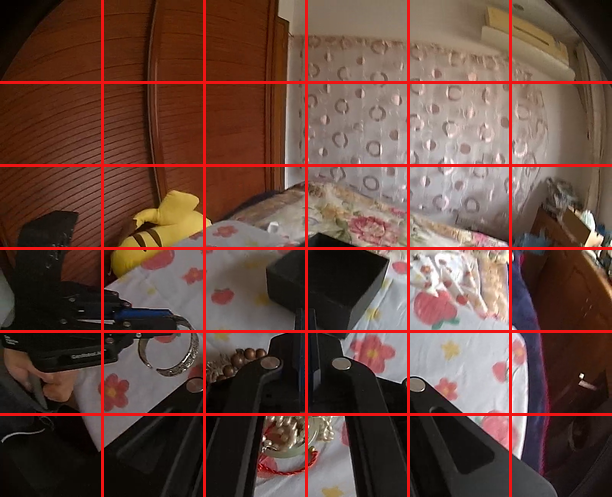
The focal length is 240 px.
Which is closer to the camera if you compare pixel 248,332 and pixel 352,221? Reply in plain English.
Depth-wise, of pixel 248,332 and pixel 352,221, the nearer is pixel 248,332.
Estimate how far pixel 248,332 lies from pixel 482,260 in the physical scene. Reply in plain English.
The vector from pixel 482,260 to pixel 248,332 has a length of 1116 mm.
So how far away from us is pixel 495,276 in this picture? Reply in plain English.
Judging by eye, pixel 495,276 is 800 mm from the camera.
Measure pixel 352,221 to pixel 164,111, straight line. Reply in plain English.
Pixel 164,111 lies at a distance from pixel 352,221 of about 995 mm.
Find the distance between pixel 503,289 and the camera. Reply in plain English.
In this image, the depth of pixel 503,289 is roughly 733 mm.
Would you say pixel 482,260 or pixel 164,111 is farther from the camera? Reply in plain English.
Between pixel 482,260 and pixel 164,111, the more distant from the lens is pixel 482,260.
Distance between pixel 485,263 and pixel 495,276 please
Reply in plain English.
The segment joining pixel 485,263 and pixel 495,276 has a length of 94 mm.
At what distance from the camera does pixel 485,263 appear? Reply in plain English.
In camera coordinates, pixel 485,263 has a depth of 877 mm.
